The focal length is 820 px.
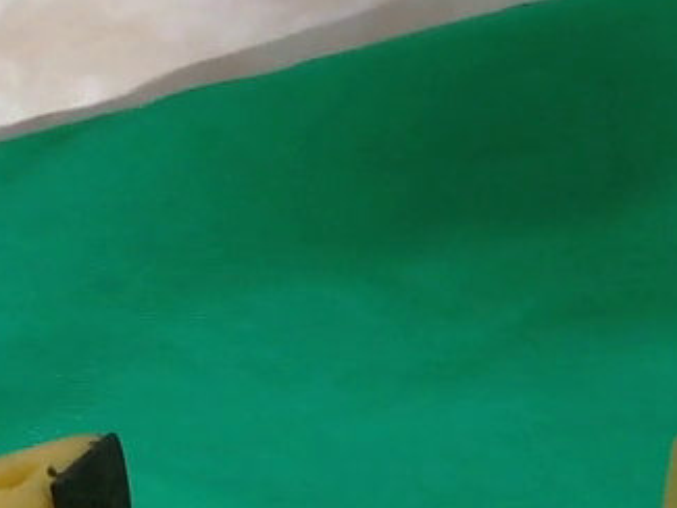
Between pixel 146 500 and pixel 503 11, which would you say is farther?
pixel 146 500

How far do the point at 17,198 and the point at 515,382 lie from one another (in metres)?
0.117

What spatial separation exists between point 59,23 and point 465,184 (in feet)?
0.332

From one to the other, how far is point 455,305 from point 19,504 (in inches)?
4.21

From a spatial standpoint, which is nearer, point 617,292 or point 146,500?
point 617,292

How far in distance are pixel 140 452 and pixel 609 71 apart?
0.130 m

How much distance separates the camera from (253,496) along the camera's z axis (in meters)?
0.183

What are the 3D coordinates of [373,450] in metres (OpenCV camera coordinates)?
(0.008, 0.041, 0.176)

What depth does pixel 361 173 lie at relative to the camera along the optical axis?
6.83 inches

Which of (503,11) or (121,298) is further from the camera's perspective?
(121,298)

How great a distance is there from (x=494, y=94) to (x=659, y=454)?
0.260 ft

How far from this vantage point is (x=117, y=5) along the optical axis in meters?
0.186

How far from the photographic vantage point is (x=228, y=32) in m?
0.180

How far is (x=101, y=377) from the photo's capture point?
0.189 m

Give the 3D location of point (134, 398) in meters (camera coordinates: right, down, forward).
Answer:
(-0.045, 0.031, 0.188)

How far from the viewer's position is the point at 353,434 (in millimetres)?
177

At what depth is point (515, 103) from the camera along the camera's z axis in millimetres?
166

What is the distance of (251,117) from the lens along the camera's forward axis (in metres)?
0.178

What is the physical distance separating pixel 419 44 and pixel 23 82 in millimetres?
94

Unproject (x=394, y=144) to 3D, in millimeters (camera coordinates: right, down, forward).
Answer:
(12, -23, 172)

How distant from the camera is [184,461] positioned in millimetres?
186
